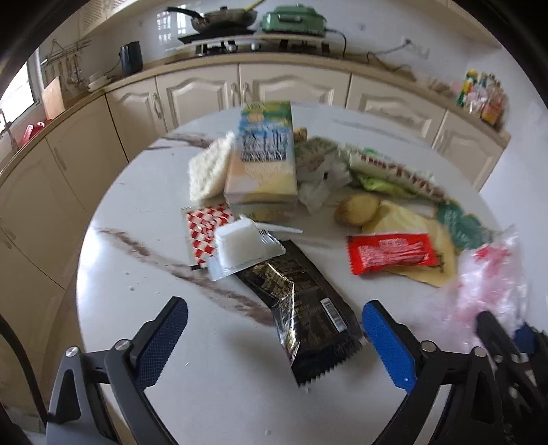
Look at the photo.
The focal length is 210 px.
Depth to point column 441, row 149, please. Answer: Estimated at 0.656 m.
distance from camera to point column 274, row 383? Answer: That's 0.137 m.
From the camera's viewpoint, is point column 282, row 58 closer in than point column 125, row 337? Reply YES or NO. Answer: NO.
How far apart, point to point, are point column 125, row 337 and point column 274, row 383? Answer: I get 0.139 m.
Would point column 375, row 295 be farther from the viewpoint than point column 346, row 412? Reply YES or NO. Answer: YES.
